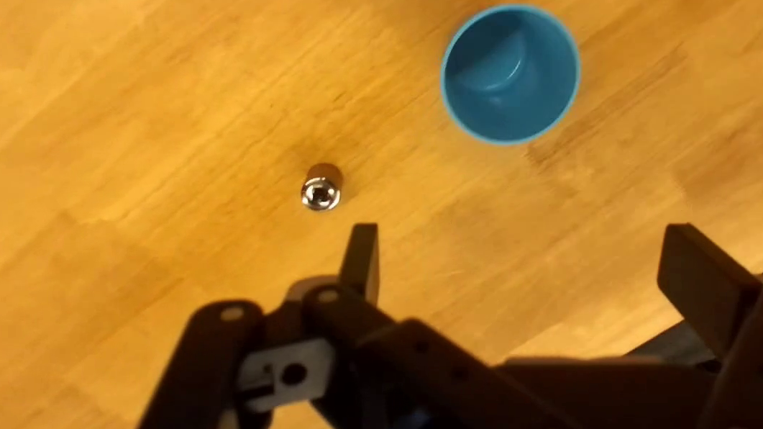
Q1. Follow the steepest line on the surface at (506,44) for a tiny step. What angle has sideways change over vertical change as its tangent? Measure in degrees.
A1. 85

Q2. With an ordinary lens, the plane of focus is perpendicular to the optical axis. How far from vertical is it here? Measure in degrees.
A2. 64

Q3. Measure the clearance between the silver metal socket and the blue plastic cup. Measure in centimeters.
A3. 9.5

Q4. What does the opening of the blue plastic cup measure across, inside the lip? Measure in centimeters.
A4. 7.1

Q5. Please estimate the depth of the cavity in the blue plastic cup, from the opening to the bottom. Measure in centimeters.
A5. 7.9

